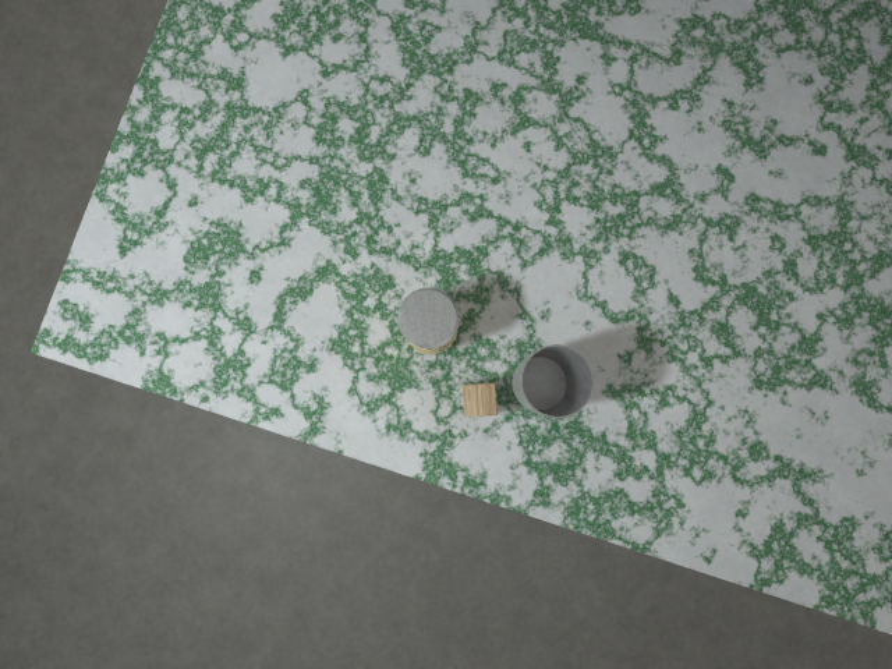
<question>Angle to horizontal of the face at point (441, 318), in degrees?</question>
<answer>0</answer>
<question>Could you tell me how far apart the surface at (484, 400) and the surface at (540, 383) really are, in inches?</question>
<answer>3.5</answer>
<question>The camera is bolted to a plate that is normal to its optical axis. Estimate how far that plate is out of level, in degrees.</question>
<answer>6</answer>
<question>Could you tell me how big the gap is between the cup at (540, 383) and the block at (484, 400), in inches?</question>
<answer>0.9</answer>
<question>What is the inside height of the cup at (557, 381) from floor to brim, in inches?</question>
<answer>5.0</answer>
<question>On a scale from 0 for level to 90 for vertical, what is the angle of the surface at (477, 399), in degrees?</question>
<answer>0</answer>
